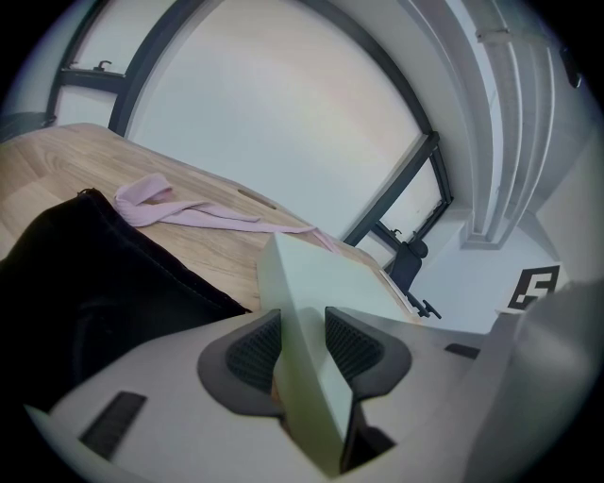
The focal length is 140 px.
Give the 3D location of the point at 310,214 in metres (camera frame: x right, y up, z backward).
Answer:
(0.062, 0.174, -0.927)

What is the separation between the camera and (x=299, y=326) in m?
0.105

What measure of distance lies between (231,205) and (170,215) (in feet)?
0.450

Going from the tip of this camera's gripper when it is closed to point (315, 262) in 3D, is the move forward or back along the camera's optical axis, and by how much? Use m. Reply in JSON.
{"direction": "forward", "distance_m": 0.064}

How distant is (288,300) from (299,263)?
1.77 inches

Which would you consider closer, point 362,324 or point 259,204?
point 362,324

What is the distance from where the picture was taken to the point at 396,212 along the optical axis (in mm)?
1055

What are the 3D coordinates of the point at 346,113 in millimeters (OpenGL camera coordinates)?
(242, 684, -595)

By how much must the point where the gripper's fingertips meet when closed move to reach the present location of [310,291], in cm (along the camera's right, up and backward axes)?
(0.0, 0.2, -2.8)

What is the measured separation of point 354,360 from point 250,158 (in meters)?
0.810

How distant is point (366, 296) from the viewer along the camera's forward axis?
18.1 centimetres

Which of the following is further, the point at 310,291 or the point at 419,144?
the point at 419,144

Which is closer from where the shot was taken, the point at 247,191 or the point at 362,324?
the point at 362,324

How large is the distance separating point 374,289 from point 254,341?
0.690 ft

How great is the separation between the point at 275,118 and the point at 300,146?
0.191 meters

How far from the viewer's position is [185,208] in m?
0.170

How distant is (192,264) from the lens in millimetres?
130

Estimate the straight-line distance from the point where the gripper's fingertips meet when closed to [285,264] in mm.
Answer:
53

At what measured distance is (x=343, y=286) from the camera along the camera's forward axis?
0.551 feet

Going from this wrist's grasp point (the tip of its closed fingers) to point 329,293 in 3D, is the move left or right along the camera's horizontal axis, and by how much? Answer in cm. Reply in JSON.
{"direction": "right", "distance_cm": 2.2}

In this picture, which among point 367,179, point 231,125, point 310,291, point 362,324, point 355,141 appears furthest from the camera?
point 367,179

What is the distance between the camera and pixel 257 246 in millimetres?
226

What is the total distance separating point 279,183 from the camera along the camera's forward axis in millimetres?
759

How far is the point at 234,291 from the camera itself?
0.466 ft

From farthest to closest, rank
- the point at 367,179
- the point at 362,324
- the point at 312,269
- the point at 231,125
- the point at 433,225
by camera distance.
1. the point at 433,225
2. the point at 367,179
3. the point at 231,125
4. the point at 312,269
5. the point at 362,324

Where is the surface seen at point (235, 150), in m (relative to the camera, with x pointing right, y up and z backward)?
(-0.327, 0.449, -0.599)

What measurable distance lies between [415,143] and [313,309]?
1304 millimetres
